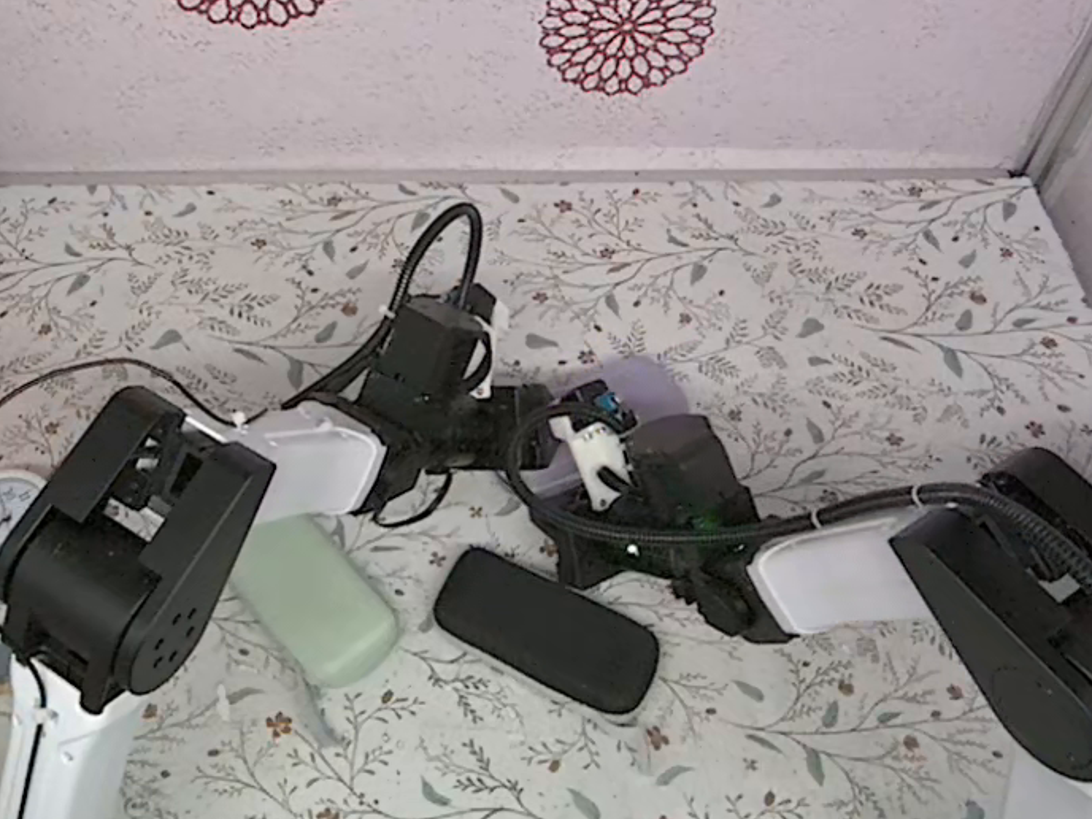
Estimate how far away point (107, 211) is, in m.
1.22
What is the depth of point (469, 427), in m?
0.89
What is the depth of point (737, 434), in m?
1.04
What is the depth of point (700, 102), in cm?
123.0
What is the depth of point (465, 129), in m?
1.25
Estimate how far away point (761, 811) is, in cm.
84.2
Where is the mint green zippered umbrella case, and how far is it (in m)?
(330, 615), 0.910 m
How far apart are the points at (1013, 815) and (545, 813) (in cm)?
33.5
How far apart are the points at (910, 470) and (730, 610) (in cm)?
36.1
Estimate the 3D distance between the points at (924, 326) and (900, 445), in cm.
14.7
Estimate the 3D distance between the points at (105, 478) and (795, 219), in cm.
84.7
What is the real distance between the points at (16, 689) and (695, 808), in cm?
50.3
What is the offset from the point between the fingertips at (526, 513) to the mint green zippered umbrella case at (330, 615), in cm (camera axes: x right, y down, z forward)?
-15.6, 6.5, -7.1
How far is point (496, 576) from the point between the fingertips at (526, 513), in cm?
7.4
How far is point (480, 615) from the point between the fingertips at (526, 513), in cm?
10.6
